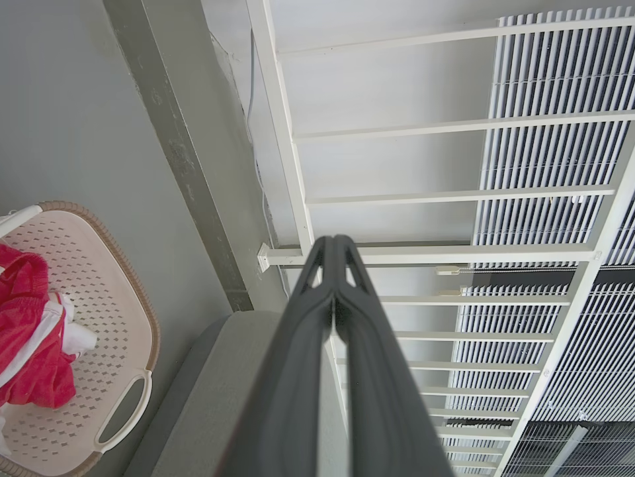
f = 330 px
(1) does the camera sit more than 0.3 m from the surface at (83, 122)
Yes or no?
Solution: yes
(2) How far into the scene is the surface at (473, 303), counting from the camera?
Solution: 106.3 cm
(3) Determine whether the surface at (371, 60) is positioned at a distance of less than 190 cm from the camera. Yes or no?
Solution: yes
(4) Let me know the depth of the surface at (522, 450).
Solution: 158.5 cm
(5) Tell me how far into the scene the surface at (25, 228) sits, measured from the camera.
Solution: 37.1 cm
